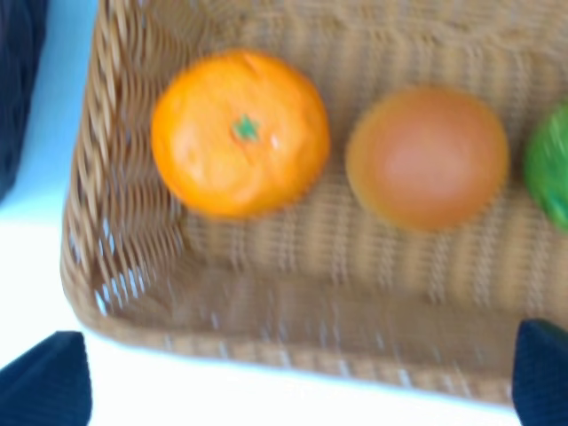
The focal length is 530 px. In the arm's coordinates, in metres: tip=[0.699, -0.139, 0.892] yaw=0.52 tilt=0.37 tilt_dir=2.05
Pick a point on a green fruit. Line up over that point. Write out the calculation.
Green fruit: at (550, 174)
Where the gripper would land: (285, 271)
Error right in the image ≈ 0.106 m
Error up in the image ≈ 0.045 m
Image right, in the arm's axes = (cos(yaw), sin(yaw)) = (cos(0.52), sin(0.52)) = (0.868, 0.497)
Image up, in the arm's axes = (-sin(yaw), cos(yaw)) = (-0.497, 0.868)
Move = error right · image right + error up · image up = 0.106 · (0.868, 0.497) + 0.045 · (-0.497, 0.868) = (0.070, 0.092) m
Goal = tip + move = (0.699, -0.139) + (0.070, 0.092) = (0.769, -0.047) m
Distance to move = √(0.070² + 0.092²) = 0.116 m
Lined up before moving (within 0.02 m)? 0.116 ≥ 0.02, so no
